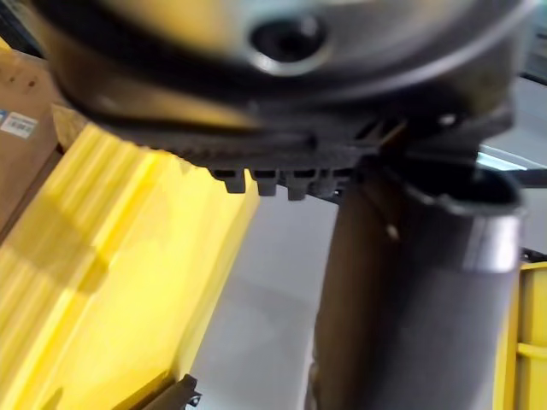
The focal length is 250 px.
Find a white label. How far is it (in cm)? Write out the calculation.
Location: (17, 124)
Edges: (15, 135), (22, 115)
Apparent size = √((22 − 15)² + (135 − 115)²) = 21 px
Physical size ≈ 2.9 cm
Depth = focal length × physical size ÷ apparent size = 250 × 2.9 ÷ 21 = 34.5 cm
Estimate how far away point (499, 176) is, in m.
0.057
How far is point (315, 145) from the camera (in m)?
0.063
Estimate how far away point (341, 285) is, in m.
0.069
